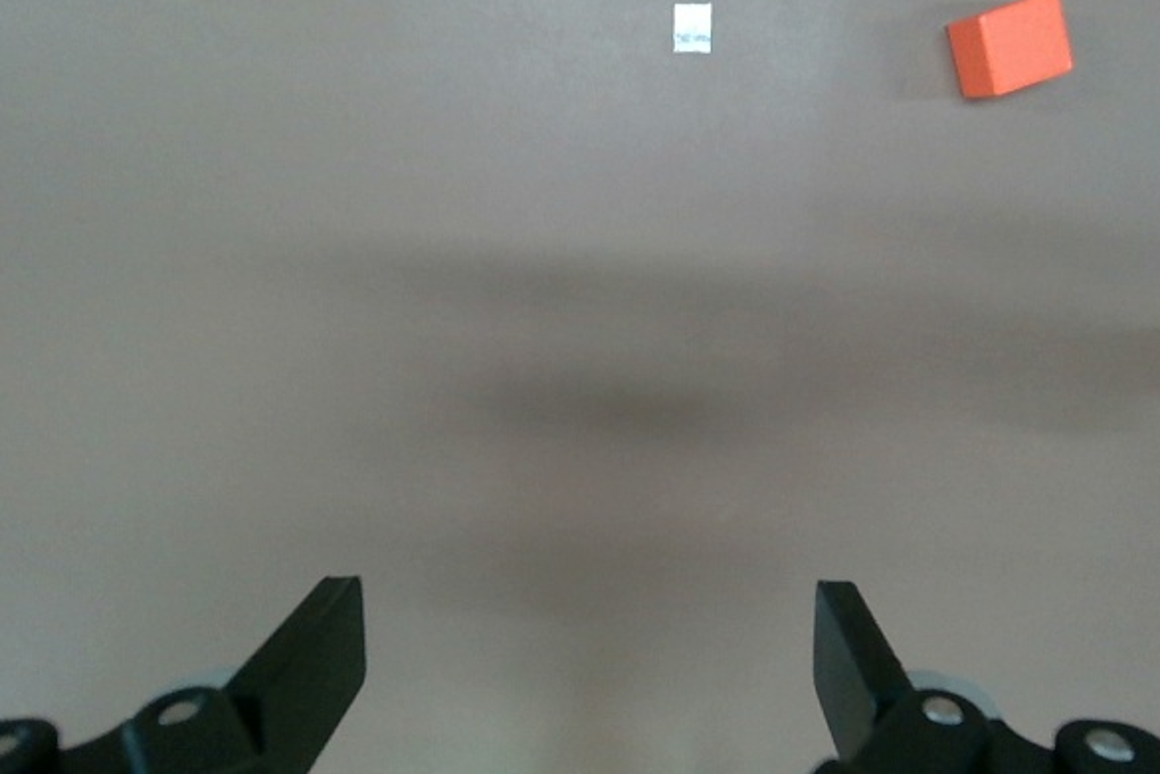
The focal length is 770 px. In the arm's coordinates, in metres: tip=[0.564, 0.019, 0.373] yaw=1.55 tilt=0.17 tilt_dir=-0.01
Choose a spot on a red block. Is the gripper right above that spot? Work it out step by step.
Red block: at (1010, 46)
Where the gripper would land: (623, 256)
Gap right in the picture ≈ 0.238 m
Gap up in the picture ≈ 0.133 m
Picture right, in the arm's axes = (cos(yaw), sin(yaw)) = (cos(1.55), sin(1.55)) = (0.021, 1.000)
Picture up, in the arm's axes = (-sin(yaw), cos(yaw)) = (-1.000, 0.021)
Move = gap right × picture right + gap up × picture up = 0.238 × (0.021, 1.000) + 0.133 × (-1.000, 0.021) = (-0.128, 0.241) m
Goal = tip + move = (0.564, 0.019) + (-0.128, 0.241) = (0.436, 0.260) m
Length of the move = √((-0.128)² + 0.241²) = 0.273 m
Lined up (within 0.02 m)? 0.273 ≥ 0.02, so no
